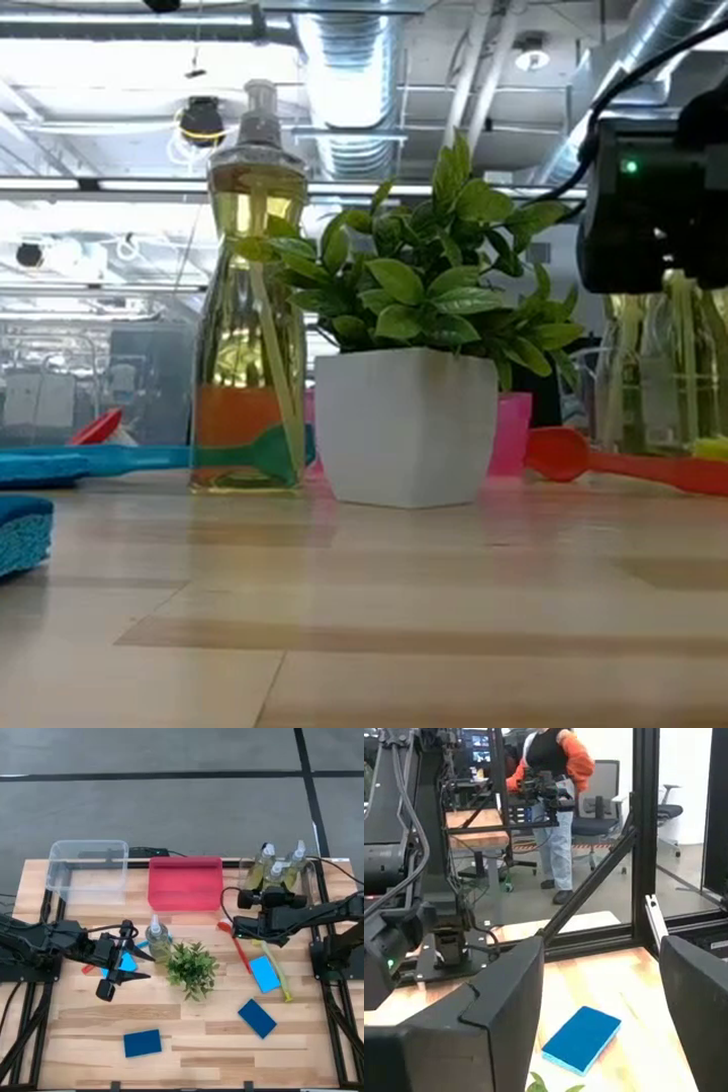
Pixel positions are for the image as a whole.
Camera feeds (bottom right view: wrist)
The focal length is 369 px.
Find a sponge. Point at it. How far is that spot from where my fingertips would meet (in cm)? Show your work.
Where the fingertips would meet: pixel (604, 955), depth: about 11.0 cm
Sponge: pixel (582, 1038), depth: about 47.5 cm
Forward = object depth - fingertip depth = 47.5 - 11.0 = 36.5 cm
Right of the fingertips: about 0.5 cm
Down from the fingertips: about 17.1 cm
Distance = sqrt(forward^2 + right^2 + down^2) = sqrt(36.5^2 + 0.5^2 + 17.1^2) = 40.3 cm
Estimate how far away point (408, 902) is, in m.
0.374
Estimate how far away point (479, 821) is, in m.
2.102
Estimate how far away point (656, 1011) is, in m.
0.537
